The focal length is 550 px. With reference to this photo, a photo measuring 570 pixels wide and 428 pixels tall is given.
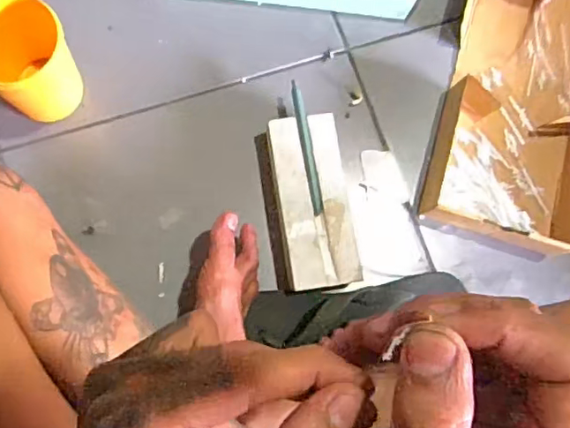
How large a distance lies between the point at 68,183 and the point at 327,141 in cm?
28.0

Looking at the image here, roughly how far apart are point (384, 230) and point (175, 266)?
22.9cm

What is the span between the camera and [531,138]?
0.644m

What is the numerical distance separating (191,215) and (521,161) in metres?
0.373

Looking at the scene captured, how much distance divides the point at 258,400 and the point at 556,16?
63.2cm

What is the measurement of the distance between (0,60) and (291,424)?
0.441m

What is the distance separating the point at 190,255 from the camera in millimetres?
586

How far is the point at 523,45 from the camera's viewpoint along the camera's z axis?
655 mm

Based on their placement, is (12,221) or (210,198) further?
(210,198)

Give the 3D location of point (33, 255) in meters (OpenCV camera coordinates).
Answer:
(-0.165, 0.027, 0.356)

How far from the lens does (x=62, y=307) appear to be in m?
0.360

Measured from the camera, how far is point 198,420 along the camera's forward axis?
18.9 centimetres

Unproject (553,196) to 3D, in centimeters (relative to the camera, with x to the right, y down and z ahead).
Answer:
(30.2, -2.0, 63.4)

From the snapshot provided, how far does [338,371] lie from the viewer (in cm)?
19.9

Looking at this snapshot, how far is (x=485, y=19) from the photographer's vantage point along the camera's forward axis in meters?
0.655

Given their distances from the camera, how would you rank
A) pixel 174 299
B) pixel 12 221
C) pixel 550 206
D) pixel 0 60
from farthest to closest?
pixel 550 206 → pixel 174 299 → pixel 0 60 → pixel 12 221

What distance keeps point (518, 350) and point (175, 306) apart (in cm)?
43.7

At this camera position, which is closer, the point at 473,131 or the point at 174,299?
the point at 174,299

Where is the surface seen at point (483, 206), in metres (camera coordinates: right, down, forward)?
(0.221, -0.008, 0.628)

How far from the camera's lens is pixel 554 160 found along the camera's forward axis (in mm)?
634

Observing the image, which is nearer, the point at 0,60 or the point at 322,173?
the point at 0,60

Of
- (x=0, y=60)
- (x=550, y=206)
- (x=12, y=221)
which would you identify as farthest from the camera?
(x=550, y=206)

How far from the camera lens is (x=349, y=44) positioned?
64.3 centimetres
